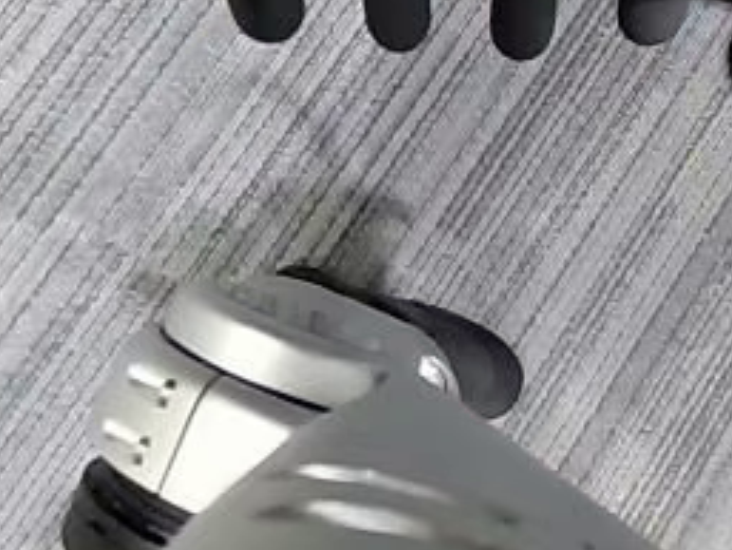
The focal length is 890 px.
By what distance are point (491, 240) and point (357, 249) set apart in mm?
87

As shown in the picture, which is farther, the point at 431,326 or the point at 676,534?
the point at 676,534

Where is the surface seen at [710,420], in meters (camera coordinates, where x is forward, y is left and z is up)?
(0.600, -0.242, -0.104)

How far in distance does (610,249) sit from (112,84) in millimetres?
333

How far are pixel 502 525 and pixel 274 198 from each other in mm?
457

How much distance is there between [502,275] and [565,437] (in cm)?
12.1

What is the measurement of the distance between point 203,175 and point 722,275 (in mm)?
353

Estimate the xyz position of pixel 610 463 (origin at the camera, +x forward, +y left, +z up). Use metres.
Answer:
(0.600, -0.169, -0.130)

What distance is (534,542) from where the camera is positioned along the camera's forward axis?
0.415 ft

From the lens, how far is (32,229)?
1.895 feet

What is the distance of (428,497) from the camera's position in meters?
0.13

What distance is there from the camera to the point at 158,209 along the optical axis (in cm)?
57.3

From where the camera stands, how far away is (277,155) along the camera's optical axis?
1.860 ft

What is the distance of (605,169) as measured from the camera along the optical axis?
1.879ft

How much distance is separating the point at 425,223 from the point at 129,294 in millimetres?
187

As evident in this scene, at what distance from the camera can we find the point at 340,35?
1.828ft

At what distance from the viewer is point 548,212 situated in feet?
1.89

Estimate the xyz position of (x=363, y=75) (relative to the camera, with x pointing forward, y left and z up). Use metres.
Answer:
(0.561, 0.002, 0.128)

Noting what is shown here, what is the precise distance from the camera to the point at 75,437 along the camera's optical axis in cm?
59.2

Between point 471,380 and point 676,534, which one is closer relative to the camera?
point 471,380
